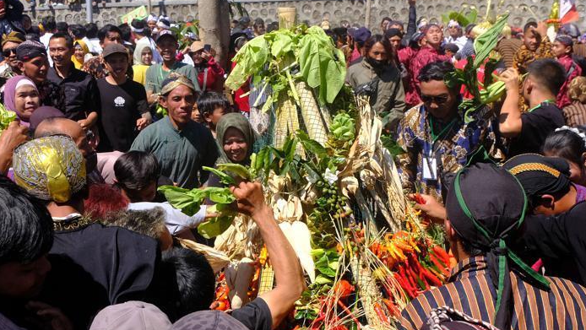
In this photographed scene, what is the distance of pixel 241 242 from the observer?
299cm

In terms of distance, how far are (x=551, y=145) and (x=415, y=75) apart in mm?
4341

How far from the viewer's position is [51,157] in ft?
7.64

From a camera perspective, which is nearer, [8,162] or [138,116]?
[8,162]

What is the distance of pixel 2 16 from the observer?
26.2 ft

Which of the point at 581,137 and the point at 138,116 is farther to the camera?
the point at 138,116

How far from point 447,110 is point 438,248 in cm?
116

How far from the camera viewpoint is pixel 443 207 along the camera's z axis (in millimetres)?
3291

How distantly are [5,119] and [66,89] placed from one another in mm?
1488

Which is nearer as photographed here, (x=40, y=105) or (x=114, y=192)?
(x=114, y=192)

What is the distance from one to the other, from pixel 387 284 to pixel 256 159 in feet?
2.77

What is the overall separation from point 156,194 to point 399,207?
142 cm

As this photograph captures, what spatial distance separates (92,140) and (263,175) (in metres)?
2.06

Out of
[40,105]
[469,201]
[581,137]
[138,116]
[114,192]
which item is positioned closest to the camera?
[469,201]

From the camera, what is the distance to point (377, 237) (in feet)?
10.1

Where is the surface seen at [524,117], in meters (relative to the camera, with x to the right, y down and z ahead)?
(1.59, -0.32, 4.57)

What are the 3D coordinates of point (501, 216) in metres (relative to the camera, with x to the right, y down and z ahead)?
(0.67, 0.17, 2.11)

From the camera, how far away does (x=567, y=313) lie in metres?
2.11

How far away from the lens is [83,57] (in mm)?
9741

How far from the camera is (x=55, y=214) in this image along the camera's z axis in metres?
2.37

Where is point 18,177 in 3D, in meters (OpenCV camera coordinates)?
(-1.05, 0.05, 2.34)

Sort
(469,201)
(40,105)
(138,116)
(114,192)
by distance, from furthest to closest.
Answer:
1. (138,116)
2. (40,105)
3. (114,192)
4. (469,201)

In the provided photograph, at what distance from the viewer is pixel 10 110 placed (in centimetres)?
463
